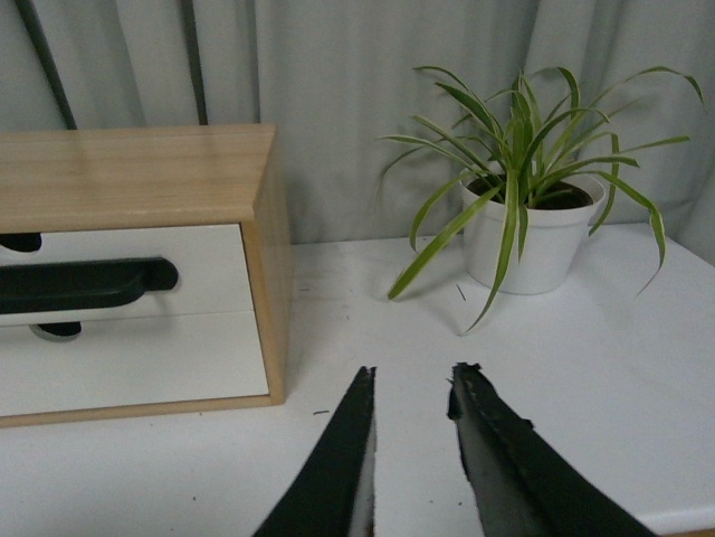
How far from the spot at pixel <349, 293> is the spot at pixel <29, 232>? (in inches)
~14.5 inches
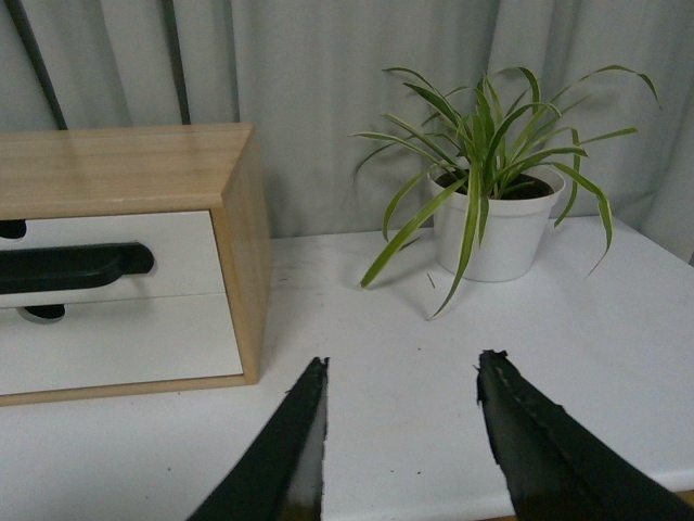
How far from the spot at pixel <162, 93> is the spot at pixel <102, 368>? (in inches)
~14.4 inches
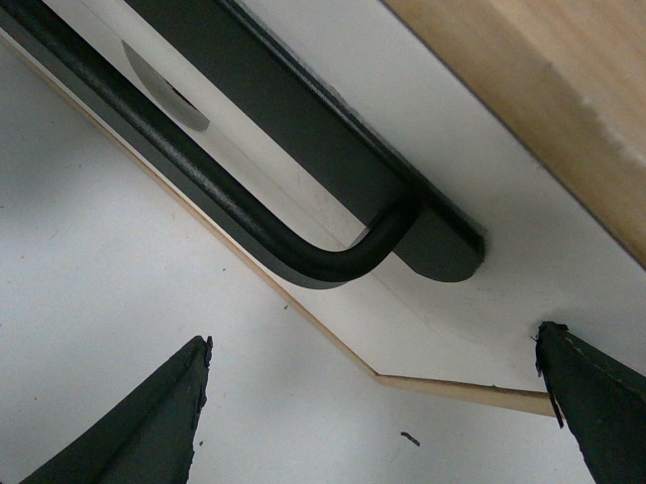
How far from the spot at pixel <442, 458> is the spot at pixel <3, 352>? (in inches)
~10.4 inches
